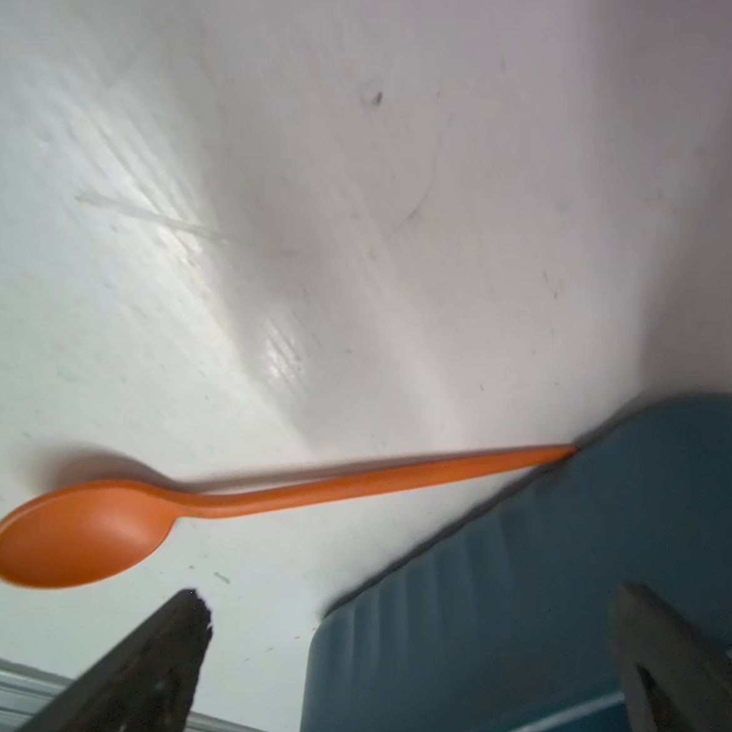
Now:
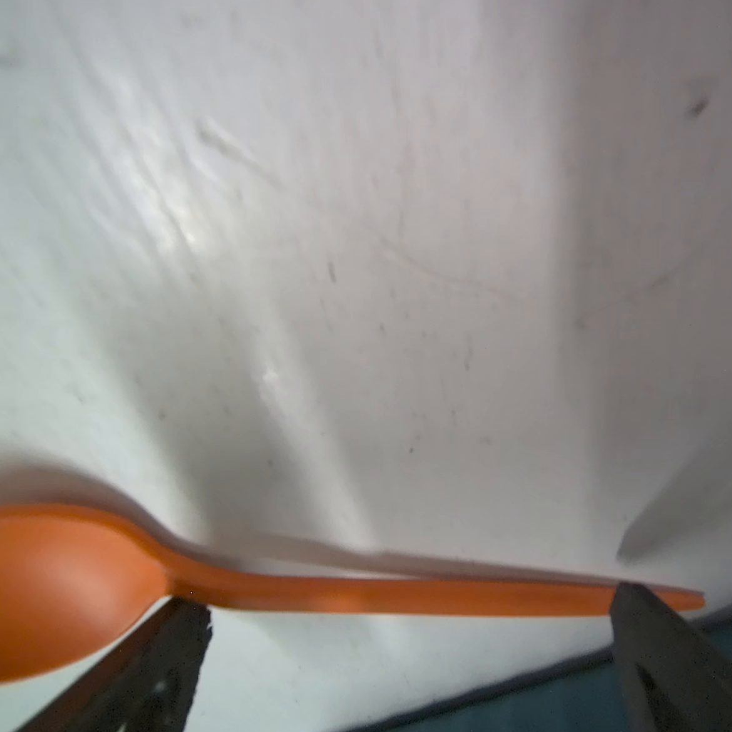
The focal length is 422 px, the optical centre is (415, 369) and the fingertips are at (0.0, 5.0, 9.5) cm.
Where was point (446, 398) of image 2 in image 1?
[305, 327]
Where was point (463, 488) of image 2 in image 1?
[352, 394]
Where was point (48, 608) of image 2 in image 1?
[104, 545]
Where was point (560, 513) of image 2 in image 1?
[428, 396]
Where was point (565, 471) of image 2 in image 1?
[416, 363]
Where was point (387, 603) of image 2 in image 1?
[332, 492]
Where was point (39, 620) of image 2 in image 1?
[101, 553]
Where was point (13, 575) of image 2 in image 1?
[79, 530]
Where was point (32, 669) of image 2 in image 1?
[99, 569]
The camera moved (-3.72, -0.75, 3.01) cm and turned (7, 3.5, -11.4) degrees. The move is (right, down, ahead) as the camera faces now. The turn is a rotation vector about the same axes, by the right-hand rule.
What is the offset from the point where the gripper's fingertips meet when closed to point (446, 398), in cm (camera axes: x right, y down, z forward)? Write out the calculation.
In image 1: (305, 327)
Lens distortion: small
With the camera's turn undone = (305, 327) rotated by (-7, -3.5, 11.4) degrees = (284, 354)
Shift in x = 284 - 446 = -162 px
Pixels from centre = 284 - 415 = -131 px
Depth = (focal length × move right - pixels from centre × move ahead) / shift = (422 × (-3.72) - (-131) × 3.01) / (-162) = (-1569.84 - (-394.31)) / (-162) = -1175.53 / (-162) = 7.3 cm
Right of the camera = (x - centre x) × depth / focal length = (446 - 415) × 7.3 / 422 = 0.5 cm
Down from the camera = (y - centre y) × depth / focal length = (398 - 369) × 7.3 / 422 = 0.5 cm
From the fingertips = (right, down, depth) - fingertips = (0.5, 0.5, 7.3) - (0.0, 5.0, 9.5) = (0.5, -4.5, -2.2) cm
Between the fingers? no
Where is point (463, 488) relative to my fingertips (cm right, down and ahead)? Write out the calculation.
In image 1: (352, 394)
Lens distortion: small
With the camera's turn undone = (352, 394) rotated by (-7, -3.5, 11.4) degrees = (316, 431)
Shift in x = 316 - 463 = -147 px
Pixels from centre = 316 - 415 = -99 px
Depth = (focal length × move right - pixels from centre × move ahead) / shift = (422 × (-3.72) - (-99) × 3.01) / (-147) = (-1569.84 - (-297.99)) / (-147) = -1271.85 / (-147) = 8.7 cm
Right of the camera = (x - centre x) × depth / focal length = (463 - 415) × 8.7 / 422 = 1.0 cm
Down from the camera = (y - centre y) × depth / focal length = (488 - 369) × 8.7 / 422 = 2.5 cm
From the fingertips = (right, down, depth) - fingertips = (1.0, 2.5, 8.7) - (0.0, 5.0, 9.5) = (1.0, -2.5, -0.8) cm
Between the fingers? no
